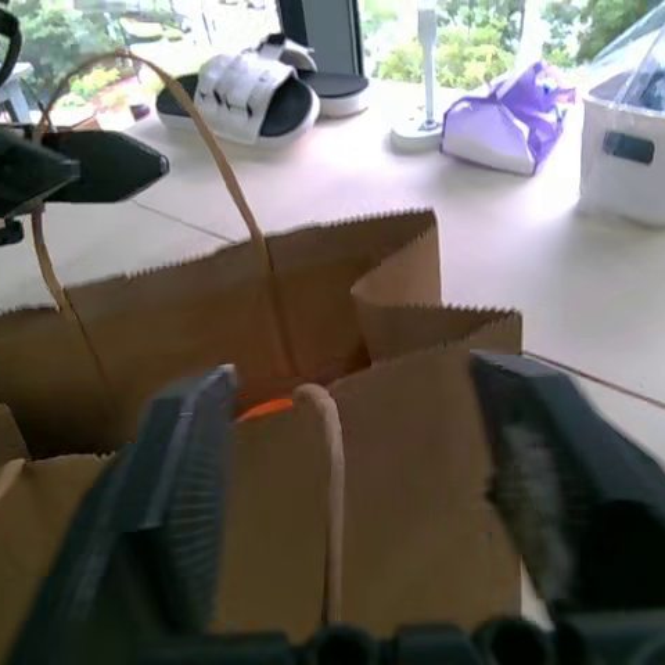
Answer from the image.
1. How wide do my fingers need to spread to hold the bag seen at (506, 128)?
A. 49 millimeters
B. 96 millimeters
B.
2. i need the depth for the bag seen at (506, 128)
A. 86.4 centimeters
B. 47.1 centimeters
B.
